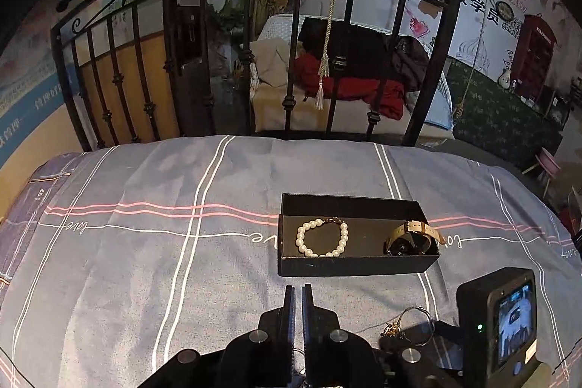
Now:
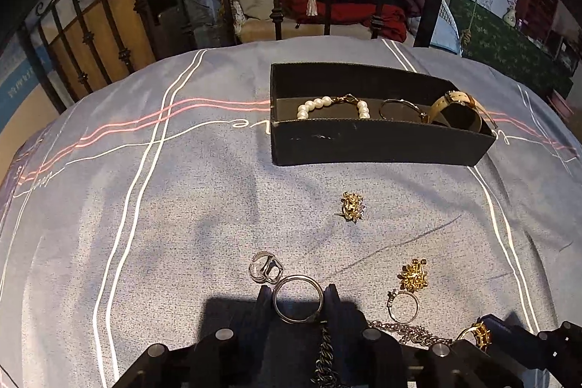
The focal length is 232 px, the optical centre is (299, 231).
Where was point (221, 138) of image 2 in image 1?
[244, 250]
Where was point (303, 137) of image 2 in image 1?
[299, 264]
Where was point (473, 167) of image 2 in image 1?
[422, 273]
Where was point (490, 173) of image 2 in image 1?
[437, 276]
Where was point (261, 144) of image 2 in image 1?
[271, 259]
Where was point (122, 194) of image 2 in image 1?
[169, 276]
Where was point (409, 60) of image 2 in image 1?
[392, 168]
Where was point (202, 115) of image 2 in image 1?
[229, 226]
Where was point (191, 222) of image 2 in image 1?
[224, 307]
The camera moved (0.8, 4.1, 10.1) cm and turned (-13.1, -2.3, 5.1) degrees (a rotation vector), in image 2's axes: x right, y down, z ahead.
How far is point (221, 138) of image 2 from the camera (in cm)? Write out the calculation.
Same point in image 1: (244, 250)
Lens distortion: too large to triangulate
Depth ~ 17.6 cm
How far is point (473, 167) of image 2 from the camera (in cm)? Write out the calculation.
Same point in image 1: (422, 273)
Lens distortion: too large to triangulate
Depth ~ 17.3 cm
